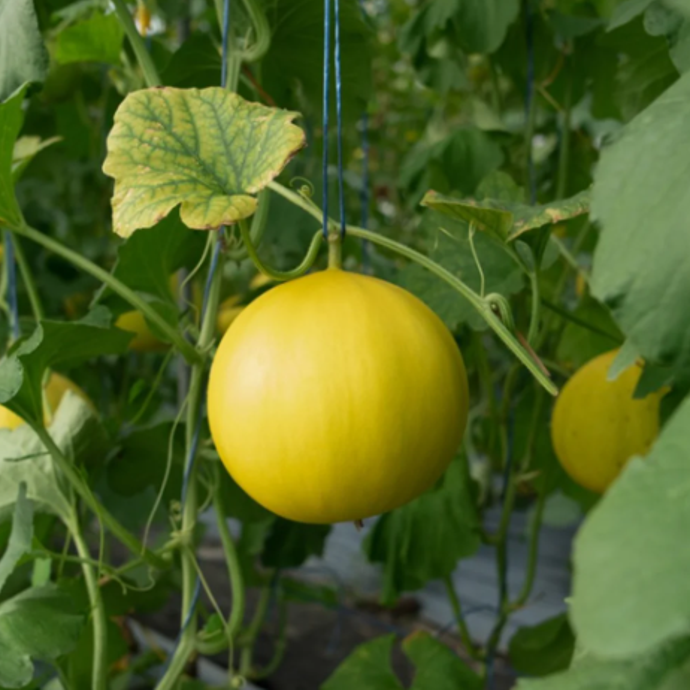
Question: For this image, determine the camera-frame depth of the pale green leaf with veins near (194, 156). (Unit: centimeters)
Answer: 82.0cm

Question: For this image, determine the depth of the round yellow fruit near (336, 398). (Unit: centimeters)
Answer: 81.1cm

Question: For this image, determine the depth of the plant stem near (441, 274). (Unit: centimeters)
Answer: 85.8cm

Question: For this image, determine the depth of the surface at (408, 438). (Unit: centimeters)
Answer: 83.1cm

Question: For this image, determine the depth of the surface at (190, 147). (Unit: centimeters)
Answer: 82.2cm

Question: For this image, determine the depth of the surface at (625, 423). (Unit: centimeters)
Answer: 113.3cm

